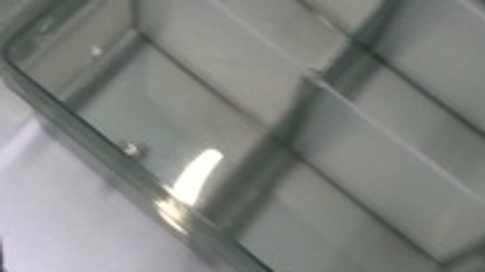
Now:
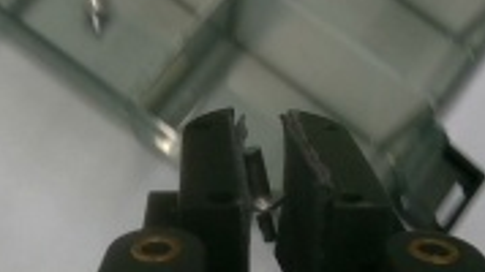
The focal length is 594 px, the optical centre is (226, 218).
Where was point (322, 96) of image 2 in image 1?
[382, 210]
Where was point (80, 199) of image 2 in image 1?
out of view
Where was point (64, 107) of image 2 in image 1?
[113, 209]
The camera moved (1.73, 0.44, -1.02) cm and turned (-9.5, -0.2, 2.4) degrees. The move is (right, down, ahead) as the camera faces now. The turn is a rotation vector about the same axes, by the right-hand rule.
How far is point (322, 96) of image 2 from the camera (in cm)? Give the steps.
Same point in image 1: (382, 210)
Lens distortion: small
With the camera's turn undone = (382, 210) rotated by (9.5, 0.2, -2.4) degrees = (384, 104)
Parallax in x = 384 - 322 = 62 px
Pixels from centre = 384 - 226 = 158 px
Depth = (focal length * move right - pixels from centre * move ahead) / parallax = (594 * 1.73 - 158 * (-1.02)) / 62 = (1027.62 - (-161.16)) / 62 = 1188.78 / 62 = 19.2 cm
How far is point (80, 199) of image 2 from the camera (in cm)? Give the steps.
Same point in image 1: out of view, so can't triangulate
Depth ~ 18.4 cm
